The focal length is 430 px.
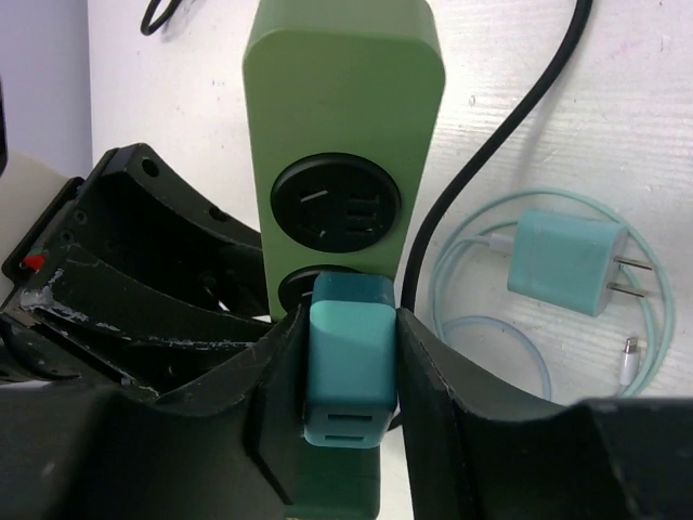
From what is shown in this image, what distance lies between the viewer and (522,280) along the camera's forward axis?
0.206m

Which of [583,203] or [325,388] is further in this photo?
[583,203]

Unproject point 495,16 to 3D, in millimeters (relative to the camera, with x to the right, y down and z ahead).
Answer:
(76, -135, 228)

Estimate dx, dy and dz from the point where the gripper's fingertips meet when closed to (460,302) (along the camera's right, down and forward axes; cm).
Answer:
(6.6, 0.4, 11.0)

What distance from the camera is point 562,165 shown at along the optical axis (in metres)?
0.213

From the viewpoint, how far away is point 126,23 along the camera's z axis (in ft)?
1.750

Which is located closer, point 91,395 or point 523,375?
point 91,395

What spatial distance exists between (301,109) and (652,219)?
0.174m

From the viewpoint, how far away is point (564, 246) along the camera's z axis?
0.190 m

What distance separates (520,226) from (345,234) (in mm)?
112

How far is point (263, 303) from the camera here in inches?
8.14

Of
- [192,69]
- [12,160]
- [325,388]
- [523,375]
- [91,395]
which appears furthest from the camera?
[192,69]

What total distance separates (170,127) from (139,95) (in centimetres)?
9.7

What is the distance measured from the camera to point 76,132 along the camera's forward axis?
0.666 metres

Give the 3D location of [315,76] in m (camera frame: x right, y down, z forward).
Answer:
(-0.009, -0.042, 0.093)

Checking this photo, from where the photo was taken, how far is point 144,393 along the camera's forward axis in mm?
157

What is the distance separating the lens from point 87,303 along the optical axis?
127 millimetres

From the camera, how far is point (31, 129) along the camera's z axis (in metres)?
0.626

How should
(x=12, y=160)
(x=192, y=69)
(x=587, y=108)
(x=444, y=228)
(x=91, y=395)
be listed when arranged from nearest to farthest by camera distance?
(x=91, y=395) < (x=12, y=160) < (x=587, y=108) < (x=444, y=228) < (x=192, y=69)

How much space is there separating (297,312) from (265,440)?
6.3 cm

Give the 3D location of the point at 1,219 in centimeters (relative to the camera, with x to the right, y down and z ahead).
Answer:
(-11.3, -1.5, 13.5)

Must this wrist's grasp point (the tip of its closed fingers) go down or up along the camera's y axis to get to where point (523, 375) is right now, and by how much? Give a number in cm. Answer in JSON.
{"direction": "down", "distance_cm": 4.3}

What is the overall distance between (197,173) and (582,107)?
0.374m

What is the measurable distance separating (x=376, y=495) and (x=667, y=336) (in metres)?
0.147

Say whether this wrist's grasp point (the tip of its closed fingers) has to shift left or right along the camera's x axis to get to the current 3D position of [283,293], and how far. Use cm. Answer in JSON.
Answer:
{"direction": "left", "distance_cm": 2.4}

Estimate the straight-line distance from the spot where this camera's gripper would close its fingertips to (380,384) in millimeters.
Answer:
35

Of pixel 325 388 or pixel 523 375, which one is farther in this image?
pixel 523 375
